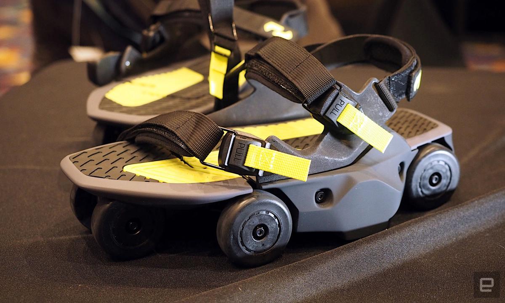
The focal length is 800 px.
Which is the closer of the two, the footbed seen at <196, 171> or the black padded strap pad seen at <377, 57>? the footbed
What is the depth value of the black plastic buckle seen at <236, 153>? 56.6 cm
